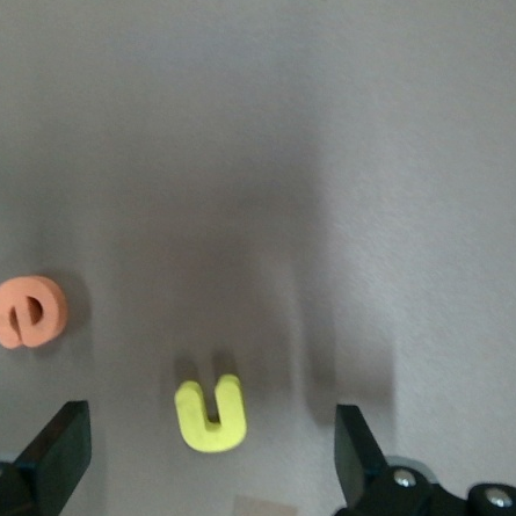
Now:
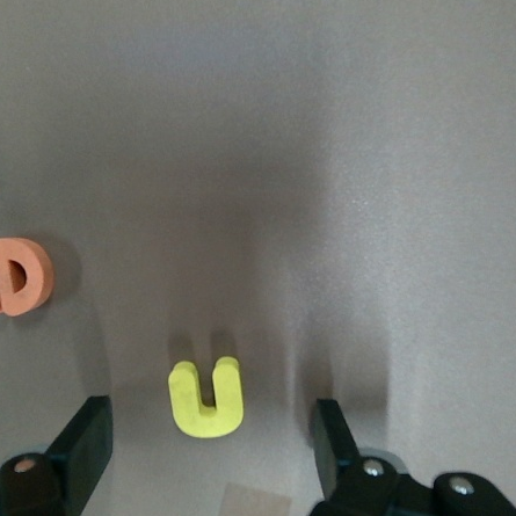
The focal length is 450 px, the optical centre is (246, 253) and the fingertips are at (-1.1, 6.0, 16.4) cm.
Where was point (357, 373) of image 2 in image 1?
[361, 381]
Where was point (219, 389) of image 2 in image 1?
[222, 405]
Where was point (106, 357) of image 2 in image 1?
[117, 380]
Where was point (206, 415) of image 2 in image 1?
[212, 431]
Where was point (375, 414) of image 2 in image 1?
[381, 419]
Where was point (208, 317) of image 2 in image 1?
[210, 337]
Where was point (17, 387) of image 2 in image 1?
[38, 413]
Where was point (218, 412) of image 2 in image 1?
[223, 427]
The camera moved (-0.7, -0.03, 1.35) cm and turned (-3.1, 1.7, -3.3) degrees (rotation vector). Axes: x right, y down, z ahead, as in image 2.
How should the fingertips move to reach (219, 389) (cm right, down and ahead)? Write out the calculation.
In image 1: (222, 405)
Lens distortion: small
Corrected for the turn = (222, 405) rotated by (3.1, -1.7, 3.3) degrees = (201, 377)
Parallax in x = 201 − 219 = -18 px
Pixels from centre = 201 − 246 = -45 px
Depth = (focal length × move right − pixels from centre × move ahead) / parallax = (450 × (-0.7) − (-45) × 1.35) / (-18) = (-315 − (-60.75)) / (-18) = -254.25 / (-18) = 14.1 cm
Right of the camera = (x − centre x) × depth / focal length = (219 − 246) × 14.1 / 450 = -0.8 cm
Down from the camera = (y − centre y) × depth / focal length = (389 − 253) × 14.1 / 450 = 4.3 cm
From the fingertips = (right, down, depth) − fingertips = (-0.8, 4.3, 14.1) − (-1.1, 6.0, 16.4) = (0.3, -1.7, -2.3) cm
Would the fingertips close on that exact spot? no
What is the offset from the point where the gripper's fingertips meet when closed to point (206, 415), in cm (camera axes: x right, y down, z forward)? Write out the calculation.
In image 1: (212, 431)
Lens distortion: small
Corrected for the turn = (212, 431) rotated by (3.1, -1.7, 3.3) degrees = (190, 401)
Parallax in x = 190 − 206 = -16 px
Pixels from centre = 190 − 246 = -56 px
Depth = (focal length × move right − pixels from centre × move ahead) / parallax = (450 × (-0.7) − (-56) × 1.35) / (-16) = (-315 − (-75.6)) / (-16) = -239.4 / (-16) = 15.0 cm
Right of the camera = (x − centre x) × depth / focal length = (206 − 246) × 15.0 / 450 = -1.3 cm
Down from the camera = (y − centre y) × depth / focal length = (415 − 253) × 15.0 / 450 = 5.4 cm
From the fingertips = (right, down, depth) − fingertips = (-1.3, 5.4, 15.0) − (-1.1, 6.0, 16.4) = (-0.2, -0.6, -1.4) cm
Would the fingertips close on that exact spot? yes
